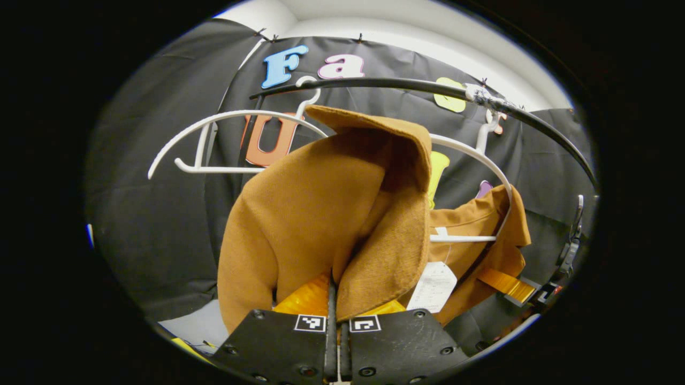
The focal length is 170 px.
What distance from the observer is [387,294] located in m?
0.061

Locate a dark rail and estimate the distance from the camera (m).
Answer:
[406,85], 0.139 m

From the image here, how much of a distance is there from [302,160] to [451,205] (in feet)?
2.366

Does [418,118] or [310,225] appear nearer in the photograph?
[310,225]

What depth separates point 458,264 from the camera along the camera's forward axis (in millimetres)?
145

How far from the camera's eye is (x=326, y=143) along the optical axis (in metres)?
0.092

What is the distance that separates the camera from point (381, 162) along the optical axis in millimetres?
89

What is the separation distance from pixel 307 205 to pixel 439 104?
30.74 inches

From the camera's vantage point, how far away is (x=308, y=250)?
0.100 m

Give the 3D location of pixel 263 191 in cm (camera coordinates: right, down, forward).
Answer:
(-4.7, -0.2, 9.2)

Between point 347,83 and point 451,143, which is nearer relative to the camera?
point 451,143

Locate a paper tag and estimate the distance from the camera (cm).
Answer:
(431,286), 12.5 cm

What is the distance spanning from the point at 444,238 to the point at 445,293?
7.2 centimetres

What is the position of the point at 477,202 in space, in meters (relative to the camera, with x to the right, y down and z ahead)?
(0.163, 0.011, 0.157)

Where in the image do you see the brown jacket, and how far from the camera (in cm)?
(299, 214), 9.5 cm

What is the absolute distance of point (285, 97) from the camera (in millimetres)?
617

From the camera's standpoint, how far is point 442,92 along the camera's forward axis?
0.396ft

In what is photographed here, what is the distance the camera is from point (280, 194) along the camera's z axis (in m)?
0.093

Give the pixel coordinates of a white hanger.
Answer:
[465,149]

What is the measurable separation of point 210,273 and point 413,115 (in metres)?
1.400

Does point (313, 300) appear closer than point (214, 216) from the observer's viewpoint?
Yes
